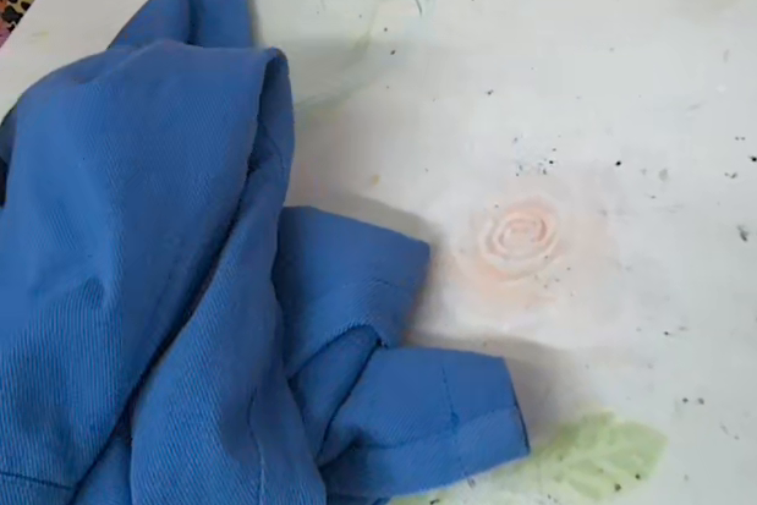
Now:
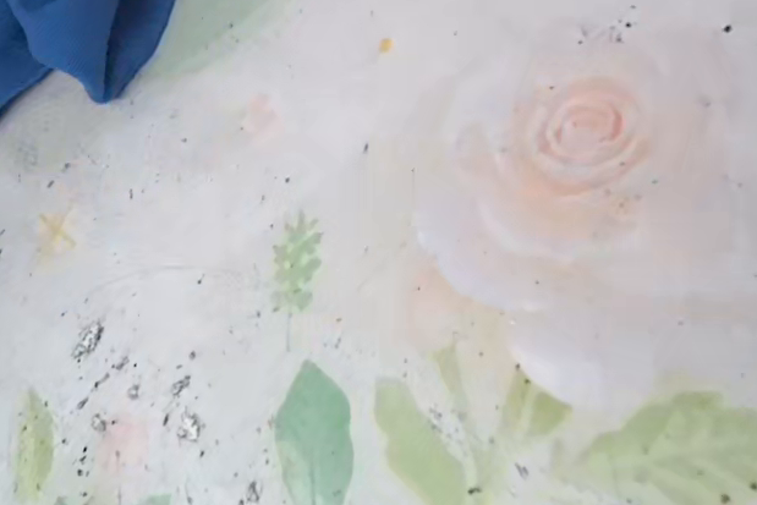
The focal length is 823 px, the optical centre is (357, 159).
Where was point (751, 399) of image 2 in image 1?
[635, 415]
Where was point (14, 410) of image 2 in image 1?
hidden
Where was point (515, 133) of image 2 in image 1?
[470, 239]
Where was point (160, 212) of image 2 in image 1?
hidden
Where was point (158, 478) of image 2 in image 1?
out of view
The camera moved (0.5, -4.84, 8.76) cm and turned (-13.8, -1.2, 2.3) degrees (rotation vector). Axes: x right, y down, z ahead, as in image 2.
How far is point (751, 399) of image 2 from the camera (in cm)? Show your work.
In image 1: (635, 415)
Lens distortion: small, but non-square pixels can throw off triangulation
Estimated depth ≈ 21.1 cm
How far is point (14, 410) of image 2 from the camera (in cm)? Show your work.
In image 1: hidden, so can't triangulate
Estimated depth ≈ 36.1 cm
